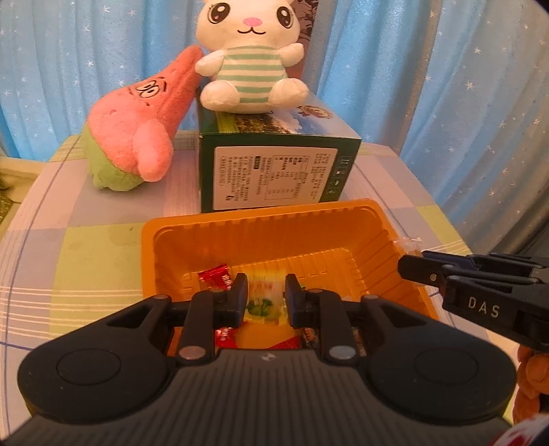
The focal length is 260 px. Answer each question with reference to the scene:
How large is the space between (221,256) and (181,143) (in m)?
0.279

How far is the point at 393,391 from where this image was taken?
0.042m

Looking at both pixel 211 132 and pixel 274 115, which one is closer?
pixel 211 132

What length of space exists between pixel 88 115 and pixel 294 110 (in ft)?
0.964

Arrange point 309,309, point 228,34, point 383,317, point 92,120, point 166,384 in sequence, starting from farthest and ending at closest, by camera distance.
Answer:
point 92,120 > point 228,34 > point 309,309 > point 383,317 > point 166,384

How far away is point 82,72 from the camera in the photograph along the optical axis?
485mm

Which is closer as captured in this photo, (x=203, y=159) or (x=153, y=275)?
(x=153, y=275)

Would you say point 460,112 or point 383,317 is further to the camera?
point 460,112

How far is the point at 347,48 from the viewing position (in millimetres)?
499

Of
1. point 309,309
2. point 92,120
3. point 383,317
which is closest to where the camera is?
point 383,317

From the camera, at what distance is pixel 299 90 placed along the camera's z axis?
24.6 centimetres

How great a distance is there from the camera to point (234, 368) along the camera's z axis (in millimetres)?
54

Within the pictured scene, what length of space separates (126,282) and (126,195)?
0.143m

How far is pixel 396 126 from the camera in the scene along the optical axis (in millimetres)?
555

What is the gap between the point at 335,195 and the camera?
363 millimetres

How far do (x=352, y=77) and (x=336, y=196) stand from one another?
399 millimetres

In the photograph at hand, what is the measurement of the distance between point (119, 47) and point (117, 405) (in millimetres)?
686

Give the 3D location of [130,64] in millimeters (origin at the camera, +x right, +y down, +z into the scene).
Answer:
(-337, -376, 481)

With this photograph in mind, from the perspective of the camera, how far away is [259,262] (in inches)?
11.51

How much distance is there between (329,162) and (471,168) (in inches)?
29.51

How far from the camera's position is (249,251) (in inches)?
10.93

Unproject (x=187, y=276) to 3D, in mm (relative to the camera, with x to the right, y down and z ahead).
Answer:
(-87, 64, 262)

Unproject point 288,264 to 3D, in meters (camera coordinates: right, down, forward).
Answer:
(0.024, 0.055, 0.297)
